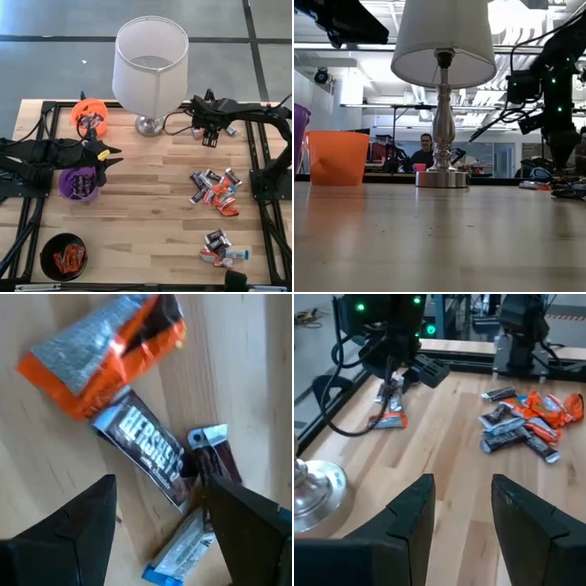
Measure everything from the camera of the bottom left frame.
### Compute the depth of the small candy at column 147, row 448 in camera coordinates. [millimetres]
141 mm.

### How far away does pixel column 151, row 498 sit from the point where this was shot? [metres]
0.173 m.

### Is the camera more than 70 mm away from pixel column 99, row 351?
Yep.

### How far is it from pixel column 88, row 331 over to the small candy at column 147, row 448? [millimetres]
64 mm.

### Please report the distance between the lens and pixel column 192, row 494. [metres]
0.174 m.

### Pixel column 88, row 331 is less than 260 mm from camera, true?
Yep.

